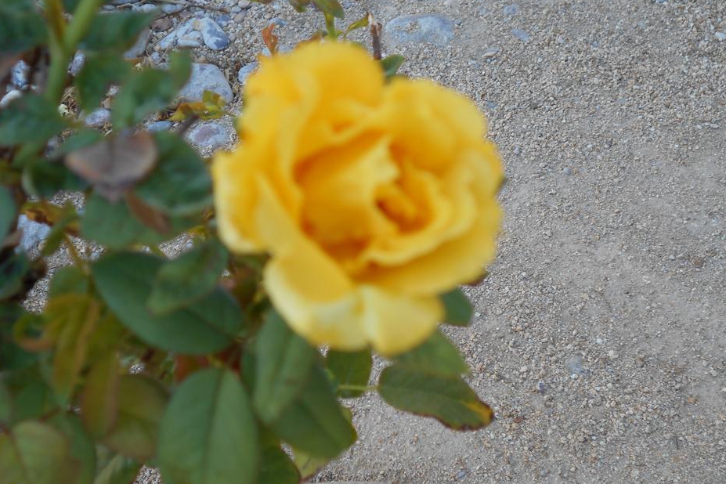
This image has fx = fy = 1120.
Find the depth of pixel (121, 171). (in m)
0.33
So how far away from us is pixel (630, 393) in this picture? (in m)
0.76
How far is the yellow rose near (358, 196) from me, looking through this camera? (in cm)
31
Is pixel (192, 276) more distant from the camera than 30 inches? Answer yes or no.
no
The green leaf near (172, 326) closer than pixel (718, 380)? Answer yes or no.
yes
